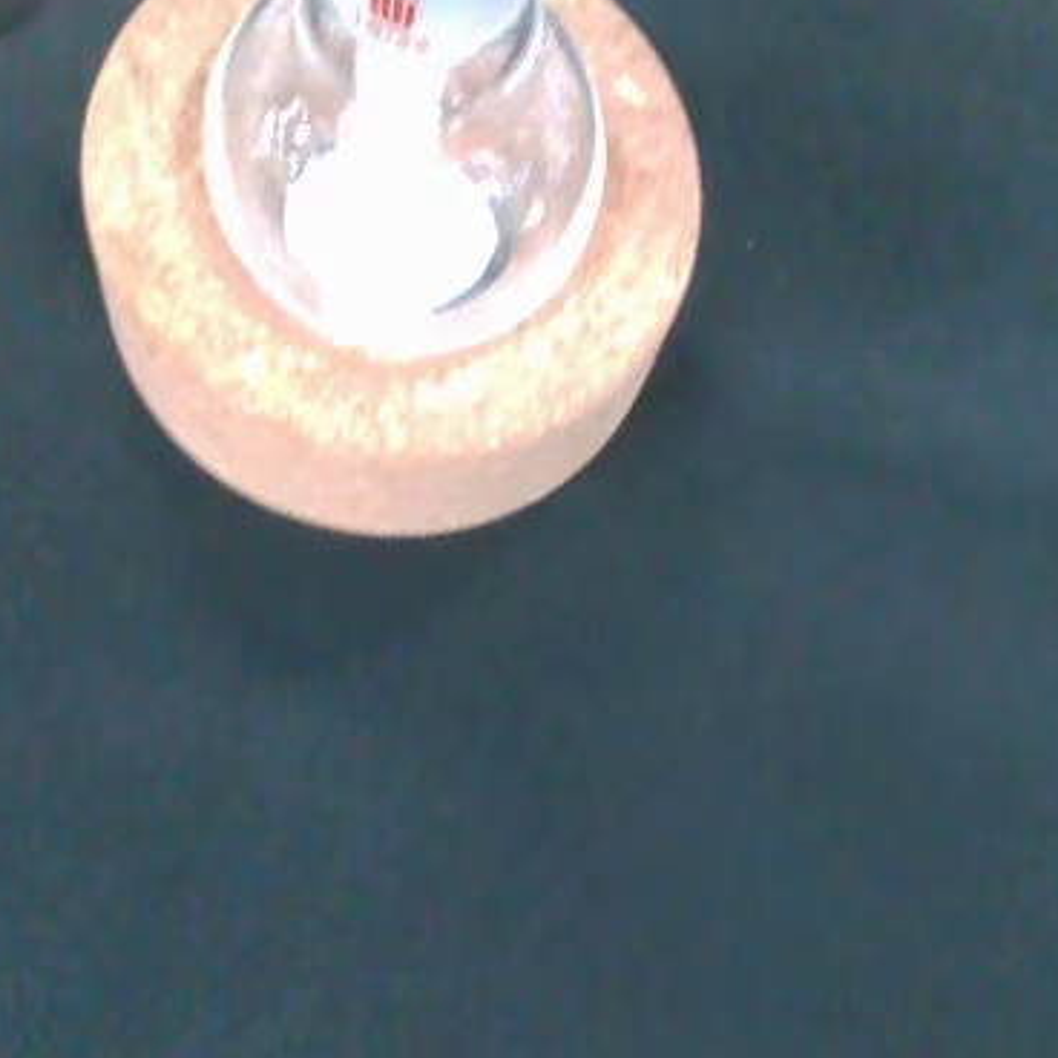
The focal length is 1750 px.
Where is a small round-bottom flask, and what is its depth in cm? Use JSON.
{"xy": [401, 136], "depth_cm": 20.7}
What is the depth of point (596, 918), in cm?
23.2
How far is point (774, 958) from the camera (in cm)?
23.5
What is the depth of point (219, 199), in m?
0.215
